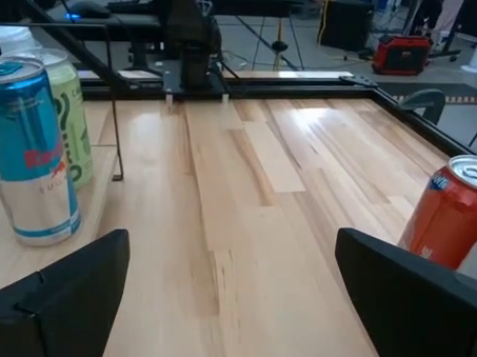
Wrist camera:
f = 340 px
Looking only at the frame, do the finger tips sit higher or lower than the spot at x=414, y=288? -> Higher
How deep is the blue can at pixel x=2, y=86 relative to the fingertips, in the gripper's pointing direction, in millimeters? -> 111 millimeters
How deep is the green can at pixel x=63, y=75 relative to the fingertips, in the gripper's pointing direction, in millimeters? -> 189 millimeters
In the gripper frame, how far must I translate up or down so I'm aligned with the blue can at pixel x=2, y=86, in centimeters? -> Up: 3.8 centimeters
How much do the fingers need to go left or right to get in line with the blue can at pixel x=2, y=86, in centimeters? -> Left: 13.0 centimeters
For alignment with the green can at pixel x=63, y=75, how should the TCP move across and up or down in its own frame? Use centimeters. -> Left: 12.4 centimeters, then up: 4.0 centimeters
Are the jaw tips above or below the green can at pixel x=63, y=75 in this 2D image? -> Below
